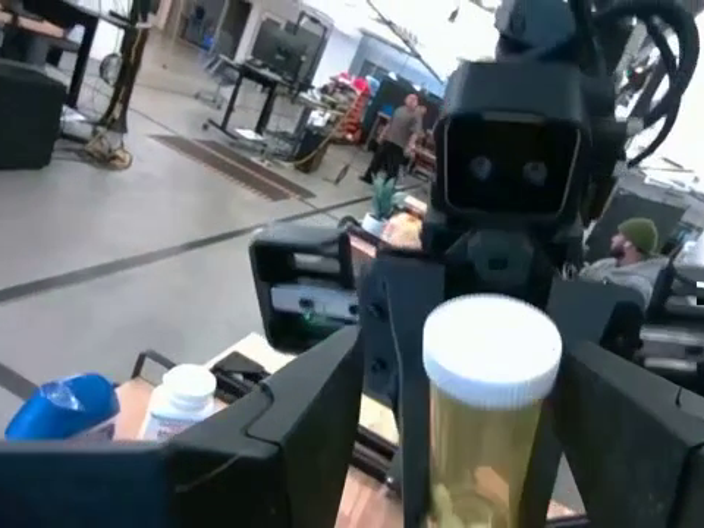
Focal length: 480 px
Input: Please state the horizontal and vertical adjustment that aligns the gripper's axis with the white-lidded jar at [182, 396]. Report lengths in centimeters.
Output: 20.5 to the left, 17.7 down
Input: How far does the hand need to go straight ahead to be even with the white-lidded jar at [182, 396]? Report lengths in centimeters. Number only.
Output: 23.2
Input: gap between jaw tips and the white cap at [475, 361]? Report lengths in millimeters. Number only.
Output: 21
